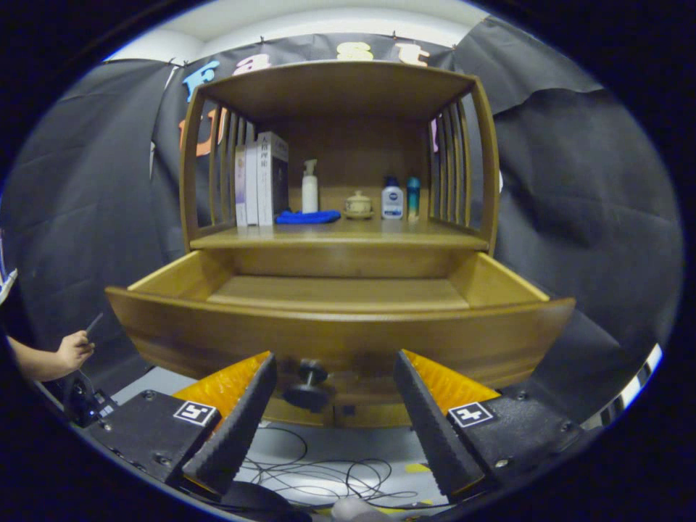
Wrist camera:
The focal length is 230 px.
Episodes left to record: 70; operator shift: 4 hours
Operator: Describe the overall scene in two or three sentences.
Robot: A wooden cabinet with an open, empty drawer stands in front of black curtains, with a two-fingered gripper in the foreground. The shelf above the drawer holds books, bottles, a small lidded pot and a blue cloth. A person's hand is visible at the left edge, and cables lie on the floor below.
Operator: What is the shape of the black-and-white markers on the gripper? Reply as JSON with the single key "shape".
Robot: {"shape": "square"}
Operator: Is the spot located at (308, 385) less than 60 millimetres from the camera? Reply YES or NO.
Robot: NO.
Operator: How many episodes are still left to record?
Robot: There are 70 episodes left to record.
